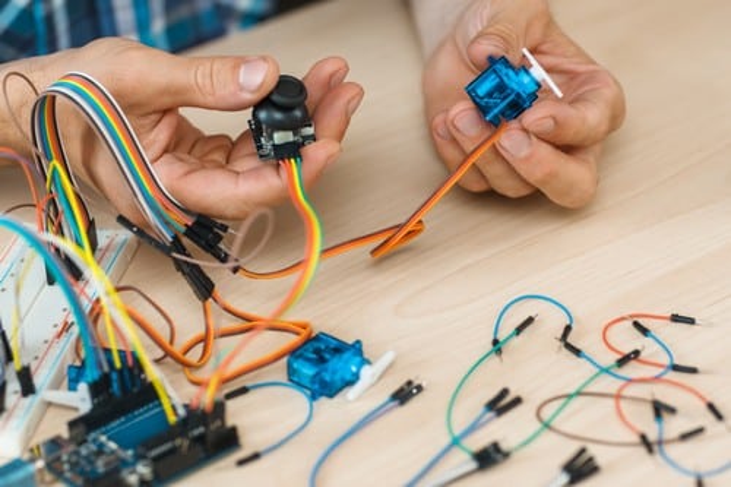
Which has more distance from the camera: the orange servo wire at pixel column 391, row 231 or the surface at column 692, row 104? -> The surface at column 692, row 104.
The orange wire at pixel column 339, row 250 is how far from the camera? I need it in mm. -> 556mm.
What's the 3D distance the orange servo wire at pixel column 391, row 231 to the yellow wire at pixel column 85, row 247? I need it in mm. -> 117mm.
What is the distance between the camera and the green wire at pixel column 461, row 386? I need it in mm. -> 495mm.
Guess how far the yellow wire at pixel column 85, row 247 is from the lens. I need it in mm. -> 527mm.
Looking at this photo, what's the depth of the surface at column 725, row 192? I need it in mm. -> 590mm.
